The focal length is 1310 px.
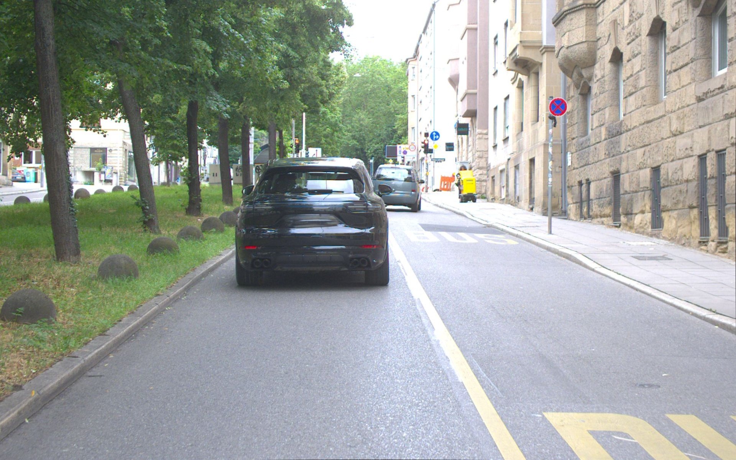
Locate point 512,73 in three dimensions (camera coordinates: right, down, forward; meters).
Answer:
(6.02, -6.19, 53.87)

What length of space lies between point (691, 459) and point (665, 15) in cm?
2048

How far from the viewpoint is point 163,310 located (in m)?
13.5

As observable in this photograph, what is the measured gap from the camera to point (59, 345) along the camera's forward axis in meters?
10.2

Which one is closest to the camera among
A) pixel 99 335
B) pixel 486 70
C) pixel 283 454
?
pixel 283 454

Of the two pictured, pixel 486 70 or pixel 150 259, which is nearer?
pixel 150 259

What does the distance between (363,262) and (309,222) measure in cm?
87

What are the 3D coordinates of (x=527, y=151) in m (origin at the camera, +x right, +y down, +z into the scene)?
(6.02, -2.73, 48.81)

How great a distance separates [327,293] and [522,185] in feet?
112

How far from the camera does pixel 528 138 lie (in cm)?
4858

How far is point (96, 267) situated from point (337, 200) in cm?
349

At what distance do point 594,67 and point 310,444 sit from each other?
27304 mm

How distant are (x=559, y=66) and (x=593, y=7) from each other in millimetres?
9470

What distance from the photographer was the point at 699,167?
78.3 ft

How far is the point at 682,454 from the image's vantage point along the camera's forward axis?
745 cm

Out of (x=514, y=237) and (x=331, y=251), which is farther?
(x=514, y=237)

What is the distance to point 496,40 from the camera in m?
59.3

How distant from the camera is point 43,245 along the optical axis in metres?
19.9

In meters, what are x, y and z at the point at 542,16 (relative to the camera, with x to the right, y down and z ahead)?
(5.78, -6.79, 42.99)

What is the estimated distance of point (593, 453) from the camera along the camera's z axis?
24.4ft

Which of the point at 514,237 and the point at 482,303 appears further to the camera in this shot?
the point at 514,237

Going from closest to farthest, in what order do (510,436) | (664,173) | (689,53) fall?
(510,436) < (689,53) < (664,173)

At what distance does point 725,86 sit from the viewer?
2208cm
